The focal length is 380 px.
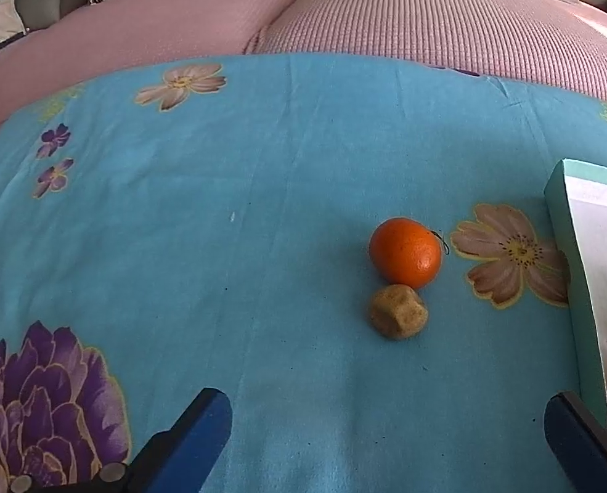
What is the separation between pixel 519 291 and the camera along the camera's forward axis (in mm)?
174

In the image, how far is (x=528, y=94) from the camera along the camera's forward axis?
0.910 feet

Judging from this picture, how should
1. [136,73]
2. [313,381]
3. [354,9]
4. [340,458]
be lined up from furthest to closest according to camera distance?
1. [354,9]
2. [136,73]
3. [313,381]
4. [340,458]

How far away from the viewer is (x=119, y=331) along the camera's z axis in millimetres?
181

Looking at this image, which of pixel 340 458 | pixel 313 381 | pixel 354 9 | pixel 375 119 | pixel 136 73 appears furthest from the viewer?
pixel 354 9

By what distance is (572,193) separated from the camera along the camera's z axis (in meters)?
0.20

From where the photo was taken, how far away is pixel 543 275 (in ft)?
0.58

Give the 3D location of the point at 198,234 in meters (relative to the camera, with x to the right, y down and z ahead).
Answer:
(-0.061, -0.008, 0.214)

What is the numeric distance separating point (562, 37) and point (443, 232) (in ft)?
1.30

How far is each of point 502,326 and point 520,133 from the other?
16.6 cm

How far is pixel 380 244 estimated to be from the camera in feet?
0.56

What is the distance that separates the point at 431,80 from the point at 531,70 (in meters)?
0.15

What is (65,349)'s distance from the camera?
177 mm

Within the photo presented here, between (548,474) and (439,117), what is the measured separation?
0.24 metres

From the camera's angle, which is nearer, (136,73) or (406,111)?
(406,111)

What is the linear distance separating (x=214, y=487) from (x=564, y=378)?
0.17m

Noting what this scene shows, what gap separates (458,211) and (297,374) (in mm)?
131

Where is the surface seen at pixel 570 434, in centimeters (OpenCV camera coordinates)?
(7.0, 5.1, 7.4)

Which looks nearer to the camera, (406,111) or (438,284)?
(438,284)

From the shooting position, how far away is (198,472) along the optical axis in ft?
0.28

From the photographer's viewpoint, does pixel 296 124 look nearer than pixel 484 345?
No

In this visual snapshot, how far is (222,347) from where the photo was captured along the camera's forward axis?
17.2 cm

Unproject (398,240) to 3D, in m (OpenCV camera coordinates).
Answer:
(0.042, -0.003, 0.166)
